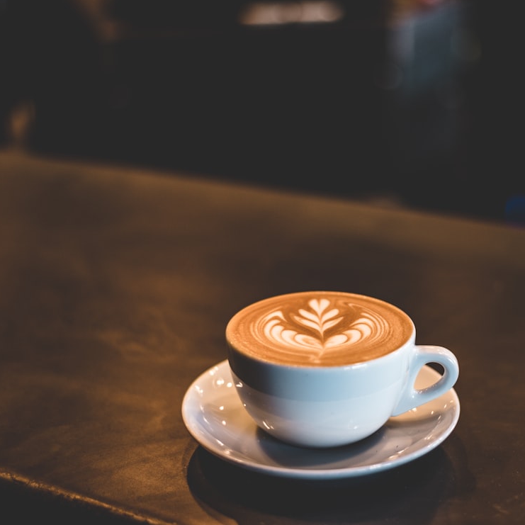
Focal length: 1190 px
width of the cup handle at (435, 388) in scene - 2.6 centimetres
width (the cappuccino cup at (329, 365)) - 8.5 centimetres
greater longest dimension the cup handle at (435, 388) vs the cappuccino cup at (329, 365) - the cappuccino cup
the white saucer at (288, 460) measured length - 14.5 centimetres
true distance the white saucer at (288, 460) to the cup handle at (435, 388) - 9.4 centimetres
